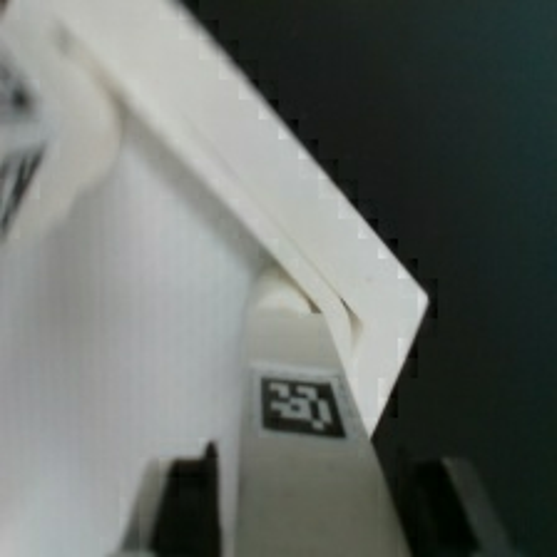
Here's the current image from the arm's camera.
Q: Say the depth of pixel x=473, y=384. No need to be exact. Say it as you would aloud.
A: Twenty-one centimetres
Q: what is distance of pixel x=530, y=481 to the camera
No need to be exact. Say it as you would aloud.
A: Twenty-two centimetres
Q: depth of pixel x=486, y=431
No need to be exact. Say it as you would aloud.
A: Twenty-one centimetres
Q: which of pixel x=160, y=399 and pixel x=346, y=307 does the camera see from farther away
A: Pixel x=160, y=399
